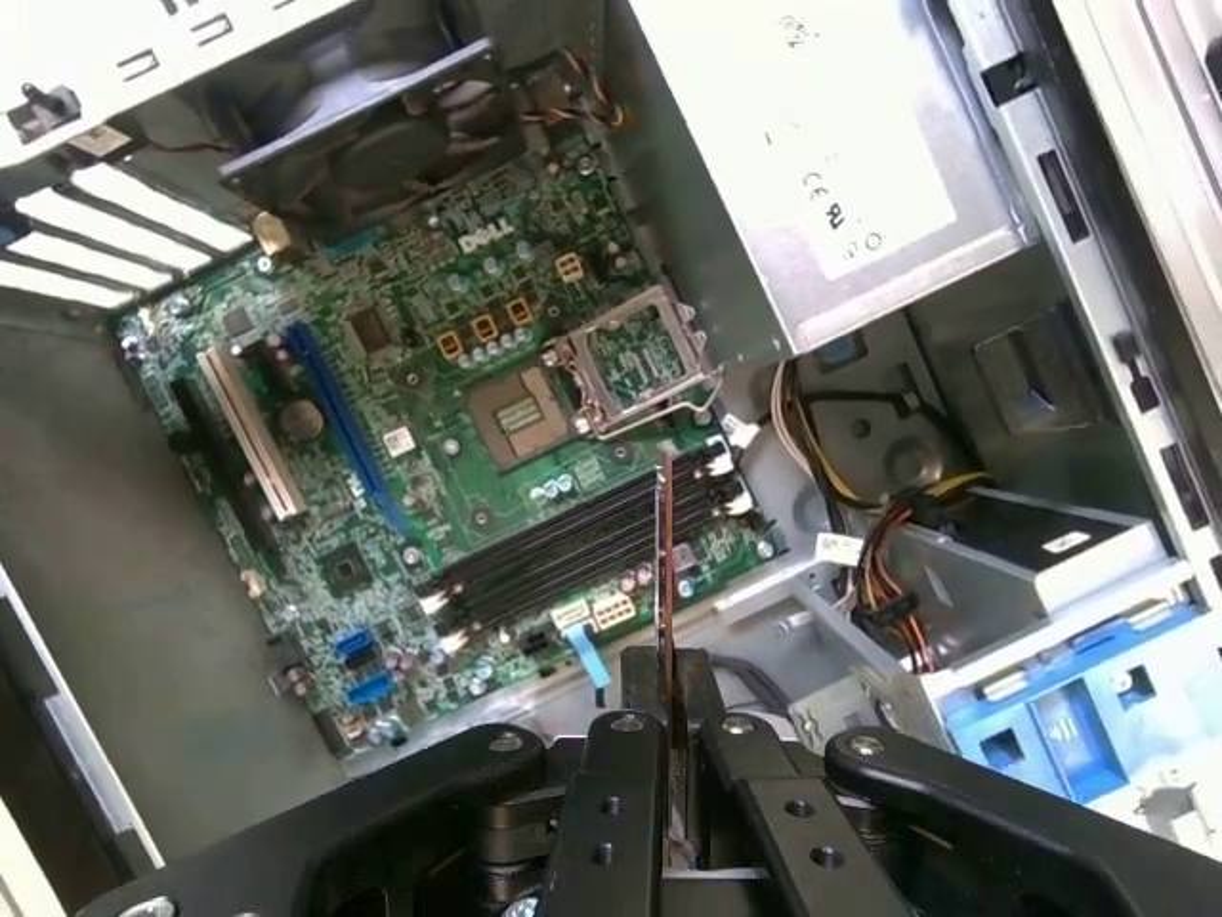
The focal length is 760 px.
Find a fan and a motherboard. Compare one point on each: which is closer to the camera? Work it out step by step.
Fan: pixel (354, 125), depth ≈ 22.8 cm
Motherboard: pixel (417, 415), depth ≈ 36.5 cm
Compare the depths: 22.8 < 36.5
Closer: fan
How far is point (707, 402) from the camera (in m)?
0.364
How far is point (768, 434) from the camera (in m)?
0.377
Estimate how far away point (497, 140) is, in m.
0.287
